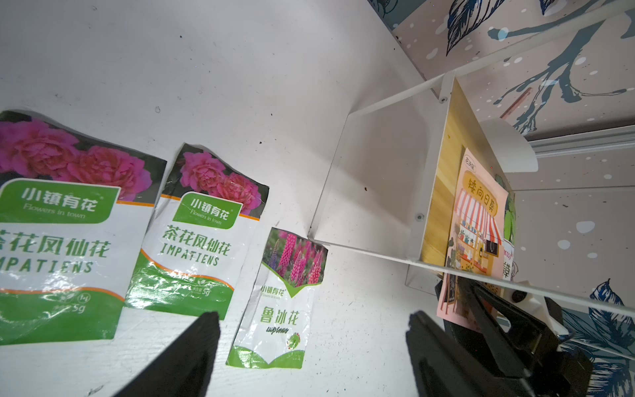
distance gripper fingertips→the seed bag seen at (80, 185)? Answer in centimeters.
20.8 centimeters
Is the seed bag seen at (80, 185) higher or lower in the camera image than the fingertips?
higher
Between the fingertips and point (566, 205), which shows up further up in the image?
point (566, 205)
